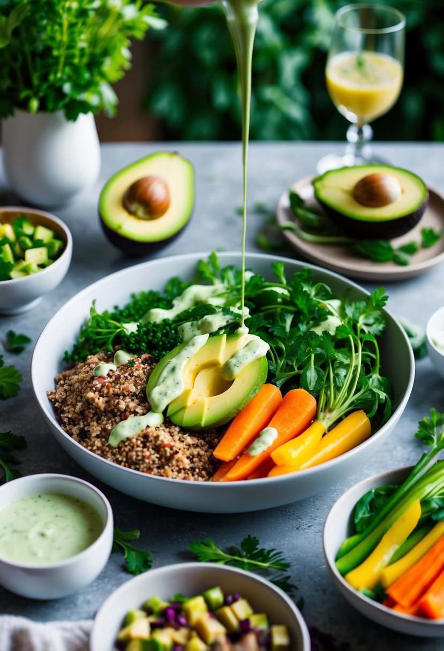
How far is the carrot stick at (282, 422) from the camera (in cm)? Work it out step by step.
Edges: (306, 391), (239, 480)
Physical size ≈ 8.7 cm
Apparent size = √((306 - 239)² + (480 - 391)²) = 111 px
Focal length ≈ 1300 px
Depth = focal length × physical size / apparent size = 1300 × 8.7 / 111 = 101.9 cm
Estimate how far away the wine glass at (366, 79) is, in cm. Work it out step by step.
Edges: (370, 5), (357, 164)
Physical size ≈ 17.1 cm
Apparent size = √((370 - 357)² + (164 - 5)²) = 160 px
Depth = focal length × physical size / apparent size = 1300 × 17.1 / 160 = 138.9 cm
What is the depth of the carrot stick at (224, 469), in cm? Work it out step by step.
Edges: (236, 457), (218, 481)
Physical size ≈ 2.3 cm
Apparent size = √((236 - 218)² + (481 - 457)²) = 30 px
Depth = focal length × physical size / apparent size = 1300 × 2.3 / 30 = 99.7 cm
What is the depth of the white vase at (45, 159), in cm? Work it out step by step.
Edges: (3, 159), (101, 159)
Physical size ≈ 9.6 cm
Apparent size = 101 - 3 = 98 px
Depth = focal length × physical size / apparent size = 1300 × 9.6 / 98 = 127.3 cm
